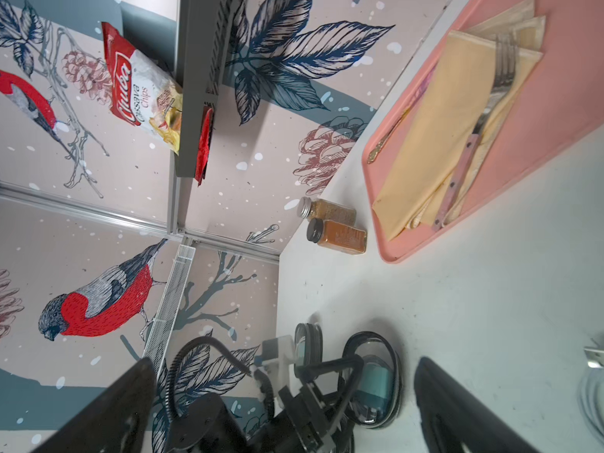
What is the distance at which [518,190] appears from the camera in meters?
0.277

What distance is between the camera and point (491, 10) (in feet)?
1.127

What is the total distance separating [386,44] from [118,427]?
0.636 metres

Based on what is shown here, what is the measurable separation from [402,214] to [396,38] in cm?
34.8

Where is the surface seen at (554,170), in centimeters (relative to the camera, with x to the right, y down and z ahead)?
(23.0, -4.8, 25.3)

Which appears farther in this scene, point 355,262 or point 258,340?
point 258,340

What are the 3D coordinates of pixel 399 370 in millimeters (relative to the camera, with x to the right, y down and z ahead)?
(126, 176, 350)

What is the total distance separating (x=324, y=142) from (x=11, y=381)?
934 millimetres

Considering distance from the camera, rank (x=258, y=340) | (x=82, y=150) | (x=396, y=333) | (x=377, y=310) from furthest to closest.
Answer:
(x=258, y=340)
(x=82, y=150)
(x=377, y=310)
(x=396, y=333)

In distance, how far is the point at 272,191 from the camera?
81.6cm

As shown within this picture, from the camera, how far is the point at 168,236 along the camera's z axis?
91.2 cm

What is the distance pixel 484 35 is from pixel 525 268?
0.884 feet

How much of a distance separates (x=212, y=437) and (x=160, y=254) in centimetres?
75.7

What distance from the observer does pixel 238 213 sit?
88.5cm

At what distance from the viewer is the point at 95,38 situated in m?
0.497

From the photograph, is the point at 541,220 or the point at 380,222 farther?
the point at 380,222

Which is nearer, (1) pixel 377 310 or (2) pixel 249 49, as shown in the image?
(1) pixel 377 310

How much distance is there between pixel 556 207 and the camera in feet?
0.802

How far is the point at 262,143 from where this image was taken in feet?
2.256

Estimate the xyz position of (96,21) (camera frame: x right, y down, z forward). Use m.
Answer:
(-0.408, -0.377, 0.477)

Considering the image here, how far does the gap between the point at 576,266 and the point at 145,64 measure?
64.0cm

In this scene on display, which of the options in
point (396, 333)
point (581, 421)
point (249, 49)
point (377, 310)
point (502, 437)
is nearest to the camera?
point (502, 437)

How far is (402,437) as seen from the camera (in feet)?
1.087
